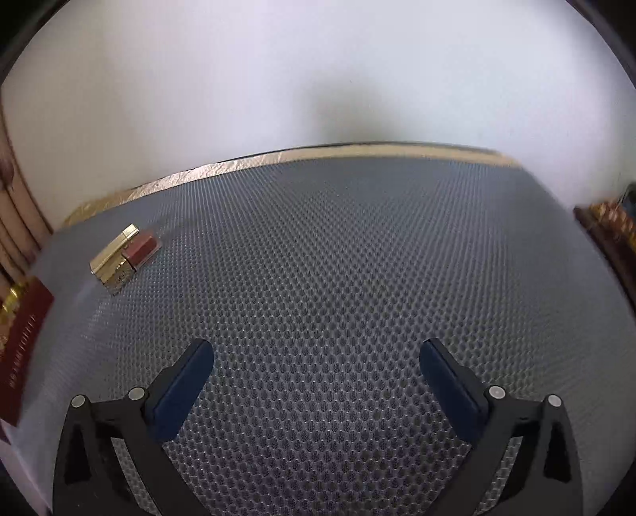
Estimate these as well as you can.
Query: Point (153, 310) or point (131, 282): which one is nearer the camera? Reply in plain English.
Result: I'd say point (153, 310).
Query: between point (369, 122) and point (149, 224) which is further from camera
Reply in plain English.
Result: The more distant is point (369, 122).
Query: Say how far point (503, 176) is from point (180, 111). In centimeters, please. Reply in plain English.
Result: It comes to 60.6 centimetres.
